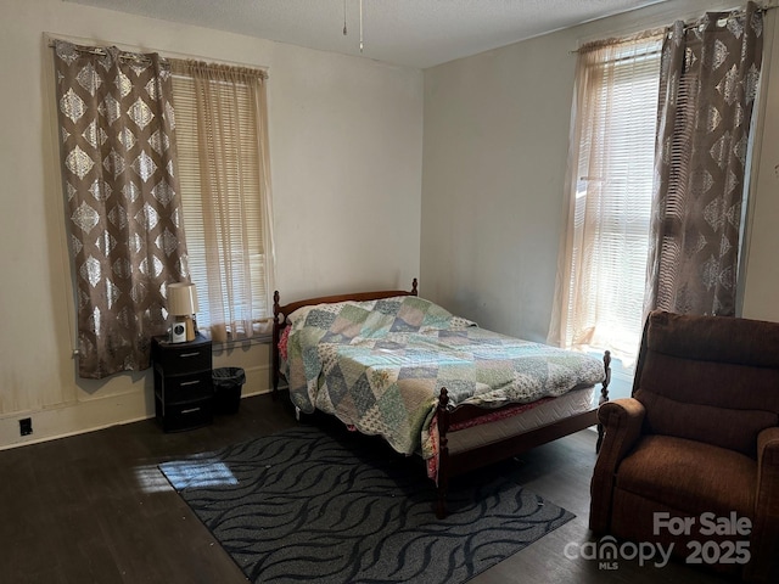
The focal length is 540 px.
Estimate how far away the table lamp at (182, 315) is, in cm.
354.8
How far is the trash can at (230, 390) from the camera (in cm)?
389.3
